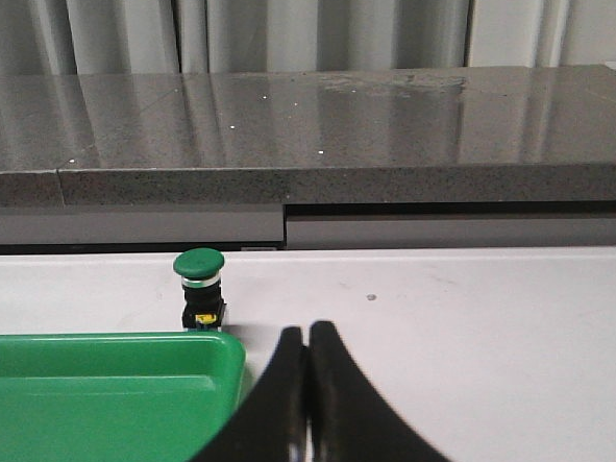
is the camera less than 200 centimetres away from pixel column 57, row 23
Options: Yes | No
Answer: Yes
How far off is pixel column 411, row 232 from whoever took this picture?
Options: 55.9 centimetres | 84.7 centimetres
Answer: 55.9 centimetres
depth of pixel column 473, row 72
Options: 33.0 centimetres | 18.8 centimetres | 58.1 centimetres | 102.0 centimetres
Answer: 102.0 centimetres
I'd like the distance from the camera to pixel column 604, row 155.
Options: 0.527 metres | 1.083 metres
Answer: 0.527 metres
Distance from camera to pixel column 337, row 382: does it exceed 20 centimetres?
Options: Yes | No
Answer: No
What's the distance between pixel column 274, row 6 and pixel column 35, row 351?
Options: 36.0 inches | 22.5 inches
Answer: 36.0 inches
